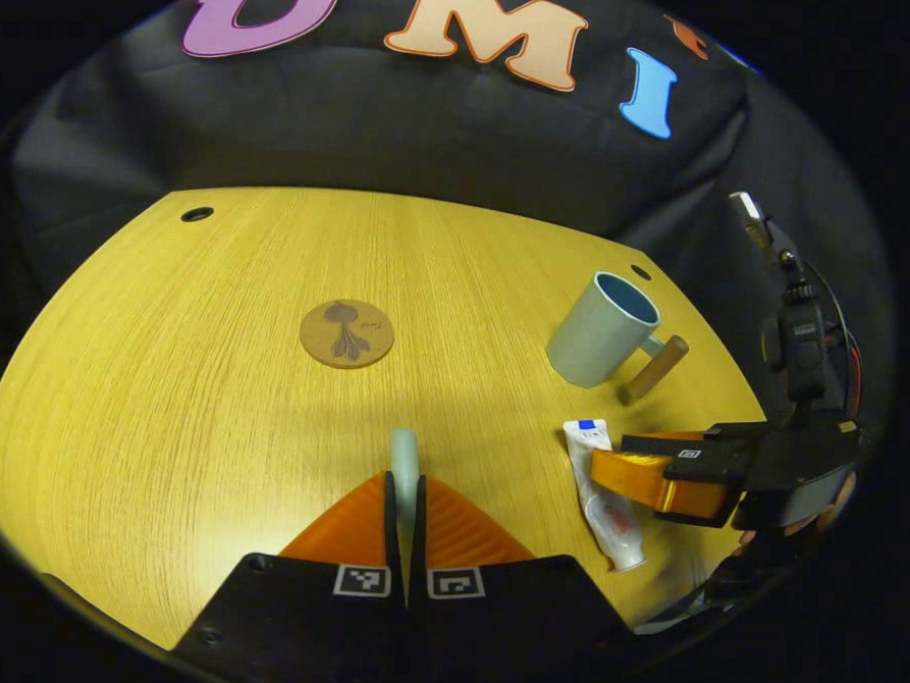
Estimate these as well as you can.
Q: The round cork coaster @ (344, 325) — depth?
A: It's roughly 0.274 m from the lens.
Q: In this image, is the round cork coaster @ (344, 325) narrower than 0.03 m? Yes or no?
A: no
